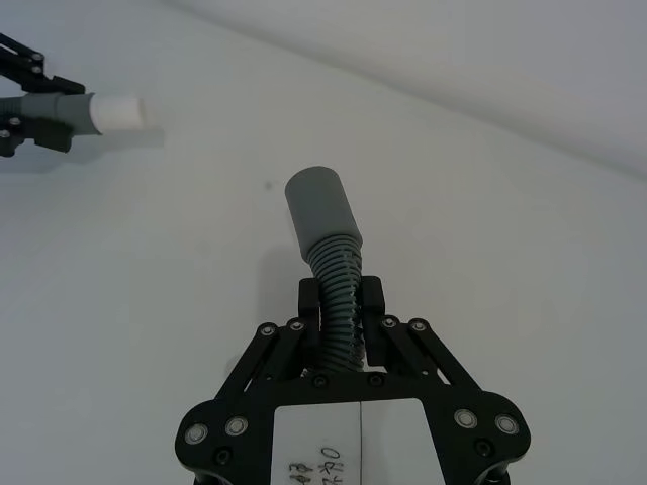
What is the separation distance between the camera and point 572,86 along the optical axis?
0.937ft

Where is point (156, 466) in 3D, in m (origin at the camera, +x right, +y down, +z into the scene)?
(-0.071, 0.094, 0.165)

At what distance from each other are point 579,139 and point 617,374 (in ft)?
0.618

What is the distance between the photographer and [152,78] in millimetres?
315

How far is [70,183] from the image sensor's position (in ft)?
0.813

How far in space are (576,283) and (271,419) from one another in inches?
7.99

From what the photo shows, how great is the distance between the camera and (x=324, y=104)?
30.7 cm

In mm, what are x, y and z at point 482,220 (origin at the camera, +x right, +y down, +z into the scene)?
(100, -14, 251)

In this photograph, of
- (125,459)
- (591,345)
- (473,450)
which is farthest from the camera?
(591,345)

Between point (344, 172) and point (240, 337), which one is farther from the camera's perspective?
point (344, 172)

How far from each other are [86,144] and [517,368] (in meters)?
0.297

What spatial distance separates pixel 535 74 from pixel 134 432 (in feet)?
1.112

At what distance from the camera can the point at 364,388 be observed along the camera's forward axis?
117 millimetres

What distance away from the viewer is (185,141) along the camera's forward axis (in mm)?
275

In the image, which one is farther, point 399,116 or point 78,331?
point 399,116

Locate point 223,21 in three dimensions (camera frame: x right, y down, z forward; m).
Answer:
(-0.097, -0.211, 0.377)

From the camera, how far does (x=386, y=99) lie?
12.54 inches

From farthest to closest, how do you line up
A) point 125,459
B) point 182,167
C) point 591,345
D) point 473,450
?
point 182,167 → point 591,345 → point 125,459 → point 473,450

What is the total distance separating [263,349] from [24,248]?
169 millimetres

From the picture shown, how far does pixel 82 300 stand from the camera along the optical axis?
0.674 feet

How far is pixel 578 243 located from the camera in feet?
0.806

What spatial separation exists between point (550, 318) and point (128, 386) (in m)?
0.218

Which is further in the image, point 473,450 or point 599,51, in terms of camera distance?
point 599,51
